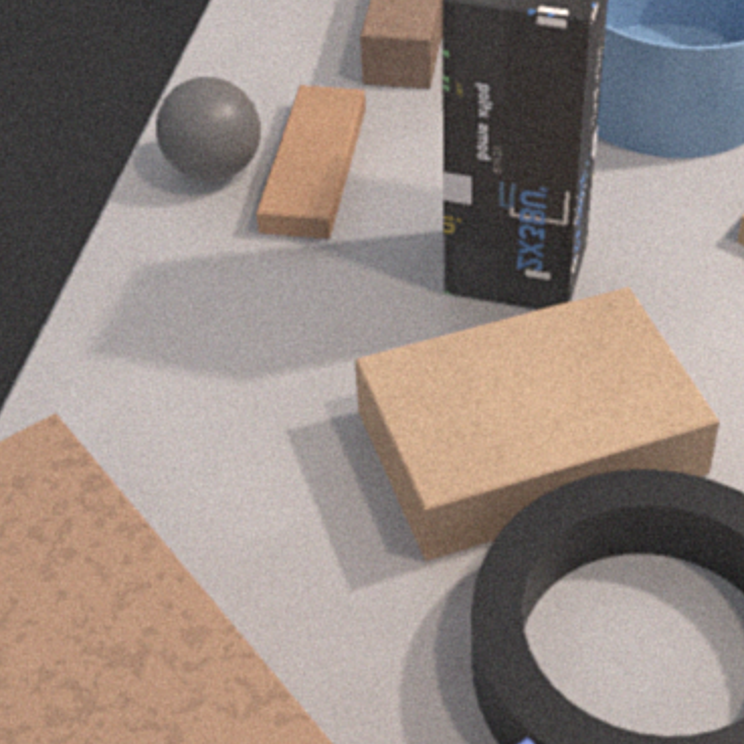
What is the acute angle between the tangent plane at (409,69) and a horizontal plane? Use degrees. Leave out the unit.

90

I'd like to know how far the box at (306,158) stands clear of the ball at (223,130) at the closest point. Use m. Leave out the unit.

0.007

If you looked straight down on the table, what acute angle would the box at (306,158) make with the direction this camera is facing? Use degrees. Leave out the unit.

12

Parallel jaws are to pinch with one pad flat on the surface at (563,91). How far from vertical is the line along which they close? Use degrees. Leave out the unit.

90

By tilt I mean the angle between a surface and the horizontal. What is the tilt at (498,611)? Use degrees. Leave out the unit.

0

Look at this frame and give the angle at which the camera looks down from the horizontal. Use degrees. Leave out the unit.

46

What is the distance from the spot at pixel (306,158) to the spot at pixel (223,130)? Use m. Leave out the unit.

0.036

